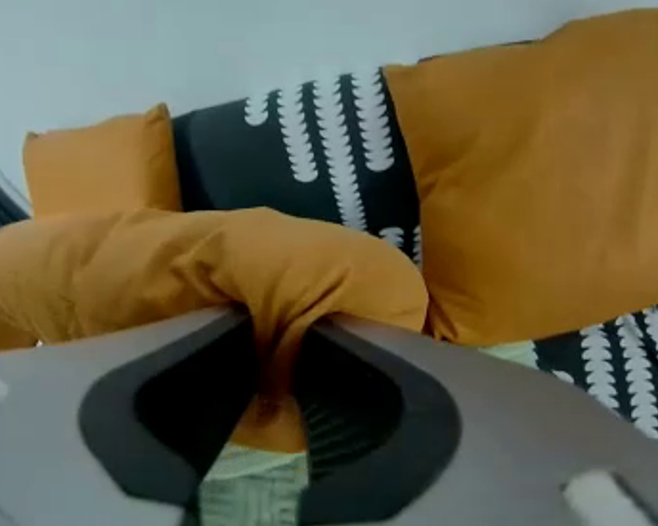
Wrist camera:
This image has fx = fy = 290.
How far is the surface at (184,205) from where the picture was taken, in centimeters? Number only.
60.3
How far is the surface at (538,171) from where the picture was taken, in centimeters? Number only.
25.3
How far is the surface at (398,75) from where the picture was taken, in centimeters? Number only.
32.4
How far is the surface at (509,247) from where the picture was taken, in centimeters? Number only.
28.7
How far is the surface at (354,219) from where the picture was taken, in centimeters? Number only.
56.5
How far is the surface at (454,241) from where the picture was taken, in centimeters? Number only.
32.3
